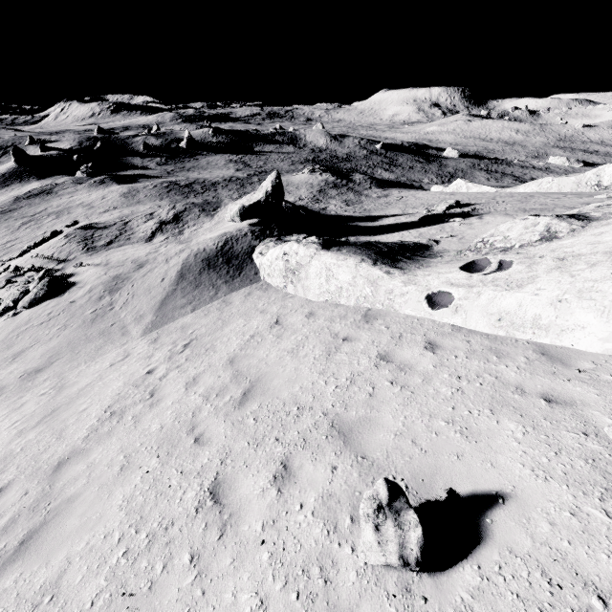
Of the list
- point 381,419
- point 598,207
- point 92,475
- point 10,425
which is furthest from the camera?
point 598,207

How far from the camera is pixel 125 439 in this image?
657 cm

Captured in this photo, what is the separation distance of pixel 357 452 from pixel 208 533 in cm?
232

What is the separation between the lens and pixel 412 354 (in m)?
6.68

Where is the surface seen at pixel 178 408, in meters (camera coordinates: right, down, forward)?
(-2.95, 2.38, 7.07)

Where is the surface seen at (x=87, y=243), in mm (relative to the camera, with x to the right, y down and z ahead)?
(-16513, -4733, 23125)

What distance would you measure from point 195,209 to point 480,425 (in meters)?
29.5

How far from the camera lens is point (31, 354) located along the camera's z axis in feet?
39.5

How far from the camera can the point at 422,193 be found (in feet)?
130

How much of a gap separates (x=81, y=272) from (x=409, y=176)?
76157 millimetres

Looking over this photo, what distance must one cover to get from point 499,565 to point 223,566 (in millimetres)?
3049

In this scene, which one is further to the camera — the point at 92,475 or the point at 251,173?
the point at 251,173

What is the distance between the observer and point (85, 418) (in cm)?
780

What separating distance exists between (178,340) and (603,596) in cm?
1084

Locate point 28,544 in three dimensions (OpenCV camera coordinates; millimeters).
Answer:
(-4362, 3746, 4805)

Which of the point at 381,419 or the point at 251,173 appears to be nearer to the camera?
the point at 381,419

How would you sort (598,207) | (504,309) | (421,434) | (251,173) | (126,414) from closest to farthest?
(421,434), (504,309), (126,414), (598,207), (251,173)

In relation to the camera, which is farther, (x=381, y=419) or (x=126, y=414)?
(x=126, y=414)

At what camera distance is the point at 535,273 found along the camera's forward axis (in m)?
6.89

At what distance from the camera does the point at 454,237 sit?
15844mm

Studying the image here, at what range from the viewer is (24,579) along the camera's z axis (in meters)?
4.30

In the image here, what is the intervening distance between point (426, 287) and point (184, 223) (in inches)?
933

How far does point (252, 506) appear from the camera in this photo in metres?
4.32
